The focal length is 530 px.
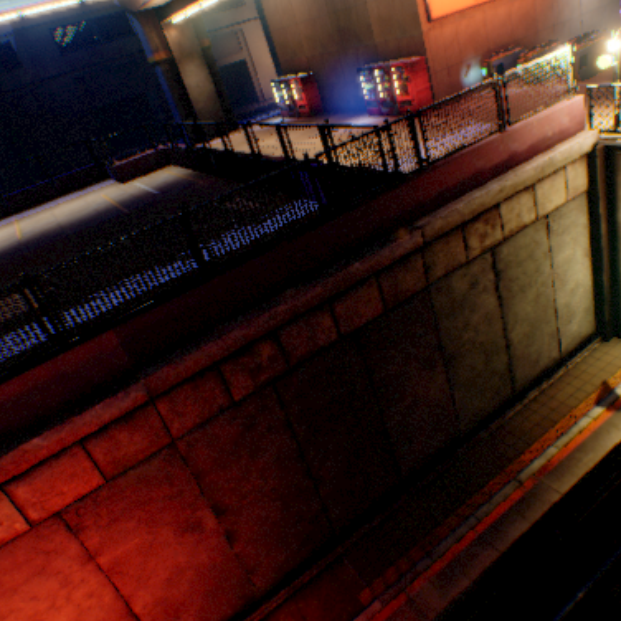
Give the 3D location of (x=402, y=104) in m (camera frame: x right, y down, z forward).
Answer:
(3.71, -8.25, 20.54)

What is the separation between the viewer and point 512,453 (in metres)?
13.0

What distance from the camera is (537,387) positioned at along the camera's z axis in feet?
47.5

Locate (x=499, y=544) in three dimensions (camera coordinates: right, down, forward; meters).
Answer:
(4.04, 4.92, 11.22)

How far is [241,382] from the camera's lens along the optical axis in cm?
987

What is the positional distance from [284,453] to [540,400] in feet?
24.8

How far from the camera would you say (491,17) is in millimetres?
20156

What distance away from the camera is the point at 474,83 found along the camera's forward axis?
2071cm

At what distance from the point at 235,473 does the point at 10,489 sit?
3713mm

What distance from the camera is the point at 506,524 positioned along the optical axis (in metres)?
11.5

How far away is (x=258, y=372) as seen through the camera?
393 inches

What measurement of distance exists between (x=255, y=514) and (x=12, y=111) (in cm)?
3614

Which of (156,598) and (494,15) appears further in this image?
(494,15)

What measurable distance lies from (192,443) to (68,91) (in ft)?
111

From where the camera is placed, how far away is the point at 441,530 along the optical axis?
11.9 meters

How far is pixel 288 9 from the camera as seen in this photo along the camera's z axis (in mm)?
25554

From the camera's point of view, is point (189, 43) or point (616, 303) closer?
point (616, 303)

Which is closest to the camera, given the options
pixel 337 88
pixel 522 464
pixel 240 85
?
pixel 522 464

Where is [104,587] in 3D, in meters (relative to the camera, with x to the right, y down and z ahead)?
(-3.57, 4.84, 9.82)

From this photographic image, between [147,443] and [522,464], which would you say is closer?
[147,443]

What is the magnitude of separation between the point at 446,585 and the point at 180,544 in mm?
5356

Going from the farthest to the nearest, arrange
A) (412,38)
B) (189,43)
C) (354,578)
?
(189,43) > (412,38) > (354,578)

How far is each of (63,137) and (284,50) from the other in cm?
1777
